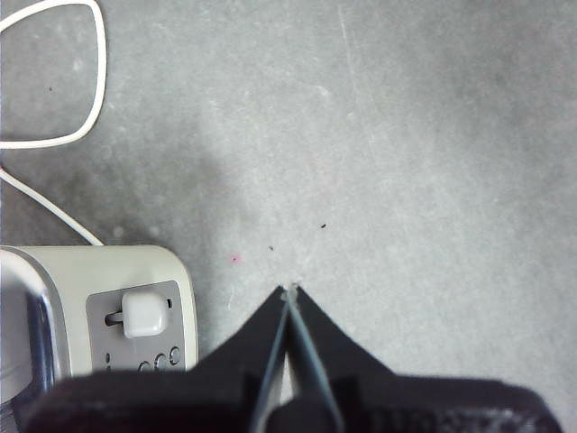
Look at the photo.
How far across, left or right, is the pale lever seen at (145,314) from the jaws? 9.3 centimetres to the left
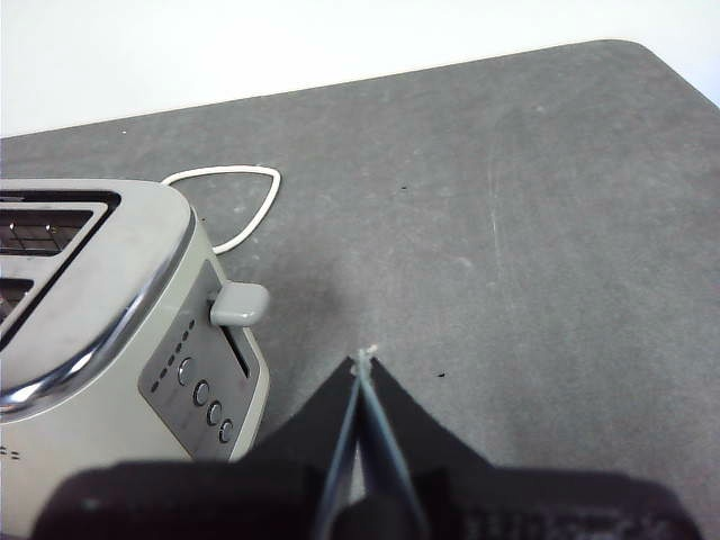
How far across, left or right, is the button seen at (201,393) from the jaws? 9.0 centimetres to the left
